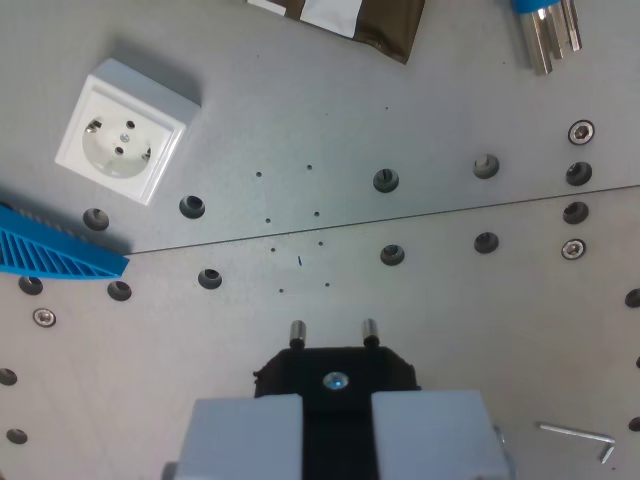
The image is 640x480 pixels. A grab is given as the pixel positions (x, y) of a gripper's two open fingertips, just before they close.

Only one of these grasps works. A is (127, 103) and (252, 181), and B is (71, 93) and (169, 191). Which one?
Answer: B

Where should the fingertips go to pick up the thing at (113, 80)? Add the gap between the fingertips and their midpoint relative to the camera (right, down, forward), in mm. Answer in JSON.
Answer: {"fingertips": [[66, 97], [191, 161]], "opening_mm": 82, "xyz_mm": [-121, -72, 389]}

